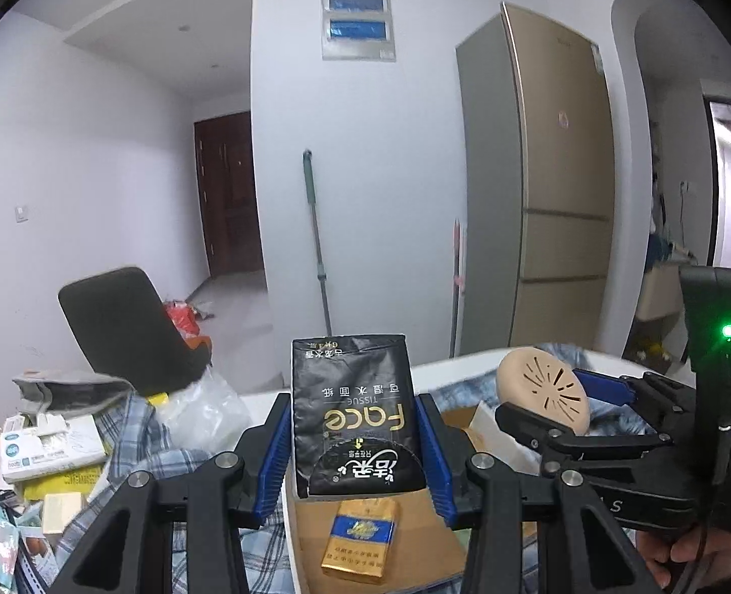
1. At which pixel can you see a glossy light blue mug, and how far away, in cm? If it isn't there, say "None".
None
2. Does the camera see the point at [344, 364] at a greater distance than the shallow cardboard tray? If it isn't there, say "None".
No.
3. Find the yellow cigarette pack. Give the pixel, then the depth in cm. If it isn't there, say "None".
[360, 541], 20.2 centimetres
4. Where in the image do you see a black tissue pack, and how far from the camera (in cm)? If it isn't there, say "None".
[353, 414], 10.1 centimetres
